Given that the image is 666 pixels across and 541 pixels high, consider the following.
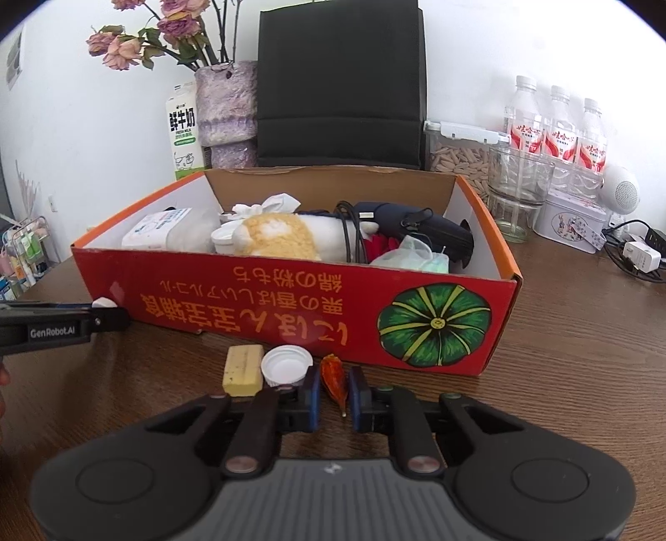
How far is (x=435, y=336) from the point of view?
160 millimetres

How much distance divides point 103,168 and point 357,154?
0.907 meters

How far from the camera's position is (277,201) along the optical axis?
34.0 cm

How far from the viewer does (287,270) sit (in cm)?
15.3

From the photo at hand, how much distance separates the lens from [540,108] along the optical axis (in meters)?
0.328

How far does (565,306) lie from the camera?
0.745ft

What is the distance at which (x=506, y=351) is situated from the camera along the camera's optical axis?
0.190 metres

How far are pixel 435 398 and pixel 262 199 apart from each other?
325 millimetres

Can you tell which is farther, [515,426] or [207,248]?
[207,248]

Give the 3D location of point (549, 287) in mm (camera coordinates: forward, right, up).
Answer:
(254, 214, 13)

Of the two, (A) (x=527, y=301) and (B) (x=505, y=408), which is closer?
(B) (x=505, y=408)

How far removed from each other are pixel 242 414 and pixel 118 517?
0.051 m

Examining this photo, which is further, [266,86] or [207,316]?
[266,86]

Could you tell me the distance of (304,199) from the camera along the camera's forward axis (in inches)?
14.48

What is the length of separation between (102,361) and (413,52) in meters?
0.470

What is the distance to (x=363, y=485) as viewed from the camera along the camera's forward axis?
50mm

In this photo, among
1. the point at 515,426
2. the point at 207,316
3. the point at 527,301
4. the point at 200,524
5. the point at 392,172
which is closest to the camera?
the point at 200,524

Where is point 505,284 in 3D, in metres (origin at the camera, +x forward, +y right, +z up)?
(0.132, 0.082, 0.008)

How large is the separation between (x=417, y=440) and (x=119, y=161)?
1.045 metres

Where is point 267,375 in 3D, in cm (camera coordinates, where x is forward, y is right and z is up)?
(17.0, -3.8, -4.2)

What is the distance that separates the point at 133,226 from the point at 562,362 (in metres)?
0.400

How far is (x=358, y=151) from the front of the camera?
1.334 feet

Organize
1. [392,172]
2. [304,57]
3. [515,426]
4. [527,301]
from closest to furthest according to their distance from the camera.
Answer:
[515,426] < [527,301] < [392,172] < [304,57]
